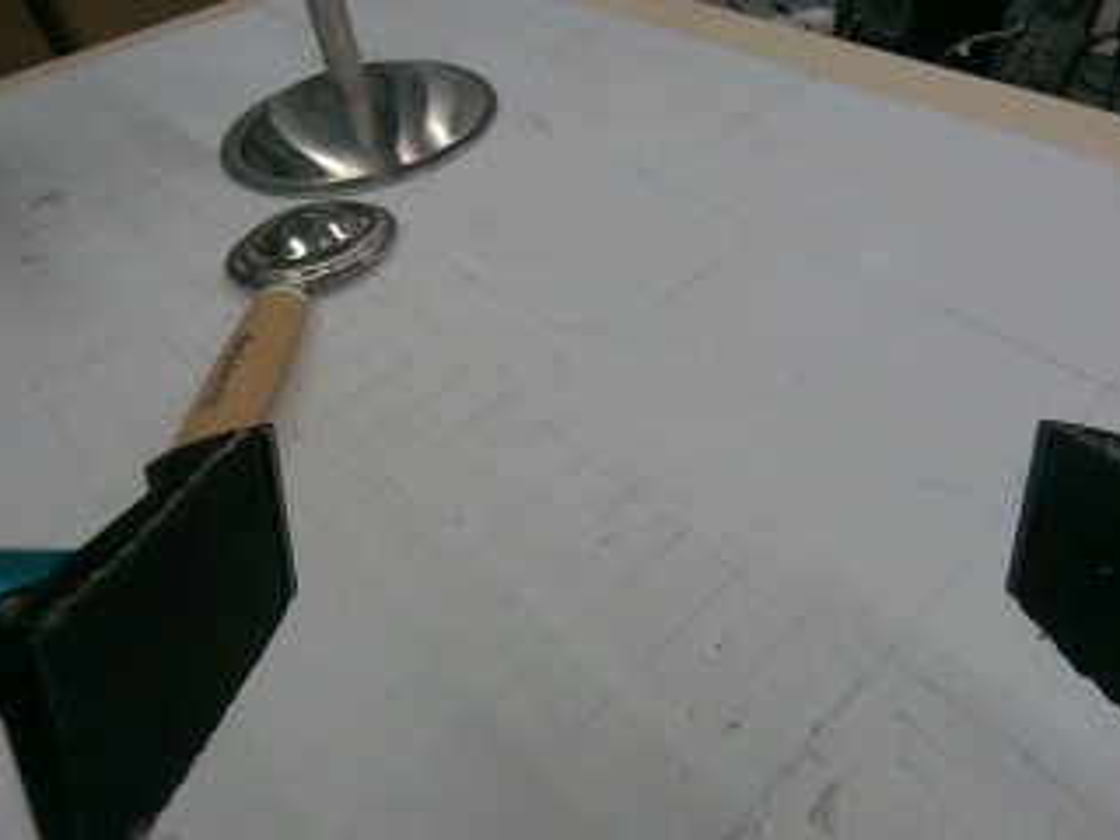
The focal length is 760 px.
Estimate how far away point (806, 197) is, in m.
0.319
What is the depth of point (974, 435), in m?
0.224
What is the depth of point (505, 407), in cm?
25.2
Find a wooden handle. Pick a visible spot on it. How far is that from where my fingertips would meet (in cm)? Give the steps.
Where the fingertips would meet: at (626, 463), depth ≈ 11.2 cm
Wooden handle: at (229, 407), depth ≈ 23.3 cm
Ahead = object depth - fingertip depth = 23.3 - 11.2 = 12.1 cm
Right of the fingertips ≈ -11.2 cm
Down from the fingertips ≈ -1.0 cm
Straight-line distance = sqrt(ahead^2 + right^2 + down^2) = sqrt(12.1^2 + (-11.2)^2 + (-1.0)^2) = 16.5 cm
